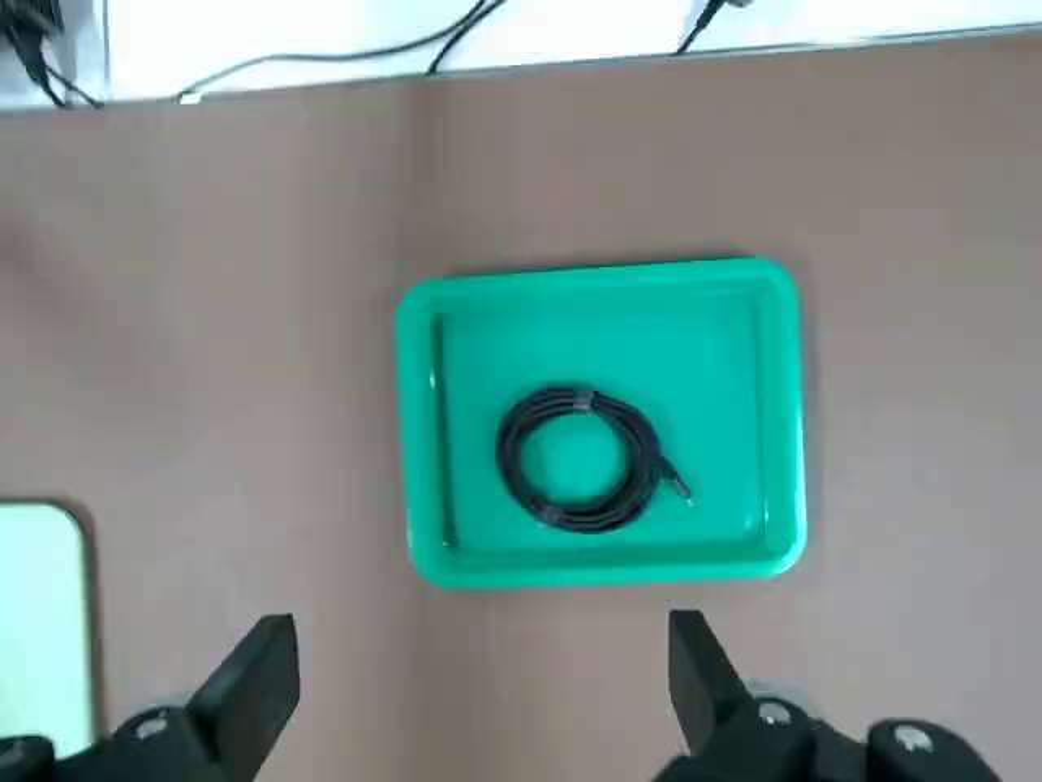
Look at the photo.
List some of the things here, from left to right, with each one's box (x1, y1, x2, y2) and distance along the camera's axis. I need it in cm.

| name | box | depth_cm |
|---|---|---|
| coiled black cable | [173, 0, 505, 101] | 55.4 |
| green plastic tray | [397, 259, 808, 588] | 54.7 |
| coiled black cable | [497, 386, 692, 533] | 53.6 |

